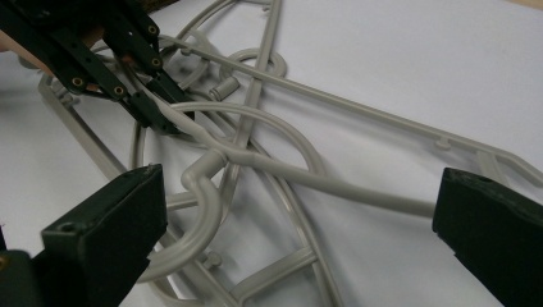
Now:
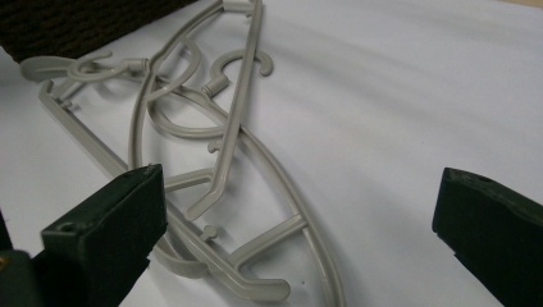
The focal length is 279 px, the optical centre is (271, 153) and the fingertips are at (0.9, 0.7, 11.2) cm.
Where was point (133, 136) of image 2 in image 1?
[136, 139]
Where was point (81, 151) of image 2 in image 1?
[80, 152]
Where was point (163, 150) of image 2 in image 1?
[166, 157]
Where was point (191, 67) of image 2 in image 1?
[201, 65]
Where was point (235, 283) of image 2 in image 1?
out of view
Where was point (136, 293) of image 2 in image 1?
out of view
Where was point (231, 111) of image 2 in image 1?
[240, 120]
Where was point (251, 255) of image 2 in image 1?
[258, 289]
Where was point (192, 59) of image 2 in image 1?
[202, 57]
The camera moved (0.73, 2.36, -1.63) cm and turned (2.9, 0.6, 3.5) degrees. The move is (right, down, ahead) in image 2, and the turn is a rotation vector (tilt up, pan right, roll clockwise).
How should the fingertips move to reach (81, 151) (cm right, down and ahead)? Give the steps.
Same point in image 1: (80, 152)
Lens distortion: small
Corrected for the turn = (80, 152) rotated by (-2.9, -0.6, -3.5) degrees = (76, 178)
Disparity in y = 178 - 151 = 27 px
Pixels from centre = 178 - 153 = 25 px
Depth = (focal length × move down - pixels from centre × move ahead) / disparity = (279 × 2.36 - 25 × (-1.63)) / 27 = (658.44 - (-40.75)) / 27 = 699.19 / 27 = 25.9 cm
Right of the camera ≈ -17.8 cm
Down from the camera ≈ -0.2 cm
Offset = (right, down, depth) - fingertips = (-17.8, -0.2, 25.9) - (0.9, 0.7, 11.2) = (-18.7, -0.9, 14.7) cm
Is that point where the fingertips would close? no
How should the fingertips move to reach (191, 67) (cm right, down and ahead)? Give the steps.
Same point in image 1: (201, 65)
Lens distortion: small
Corrected for the turn = (201, 65) rotated by (-2.9, -0.6, -3.5) degrees = (194, 85)
Disparity in y = 85 - 67 = 18 px
Pixels from centre = 85 - 153 = -68 px
Depth = (focal length × move down - pixels from centre × move ahead) / disparity = (279 × 2.36 - (-68) × (-1.63)) / 18 = (658.44 - 110.84) / 18 = 547.6 / 18 = 30.4 cm
Right of the camera = (x - centre x) × depth / focal length = (191 - 271) × 30.4 / 279 = -8.7 cm
Down from the camera = (y - centre y) × depth / focal length = (67 - 153) × 30.4 / 279 = -9.4 cm
Offset = (right, down, depth) - fingertips = (-8.7, -9.4, 30.4) - (0.9, 0.7, 11.2) = (-9.6, -10.1, 19.2) cm
Is that point where the fingertips would close? no
